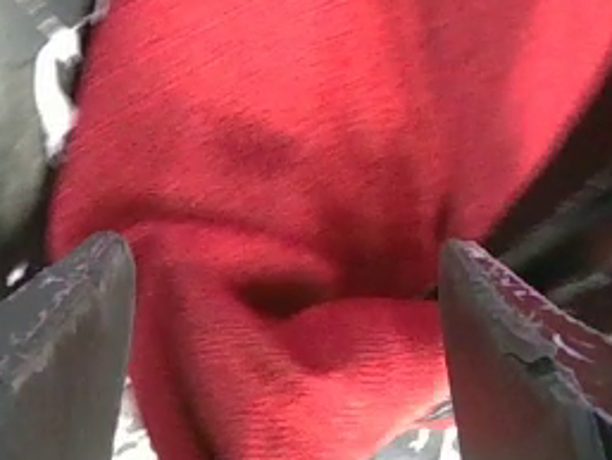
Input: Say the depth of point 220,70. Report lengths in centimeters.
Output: 19.2 cm.
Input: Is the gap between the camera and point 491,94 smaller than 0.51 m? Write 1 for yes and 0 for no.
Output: 1
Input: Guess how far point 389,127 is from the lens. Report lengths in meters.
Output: 0.226 m.
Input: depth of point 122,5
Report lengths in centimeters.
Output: 18.0 cm.
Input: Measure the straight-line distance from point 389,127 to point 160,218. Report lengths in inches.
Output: 2.6 in.
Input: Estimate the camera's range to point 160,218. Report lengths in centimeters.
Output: 19.1 cm.
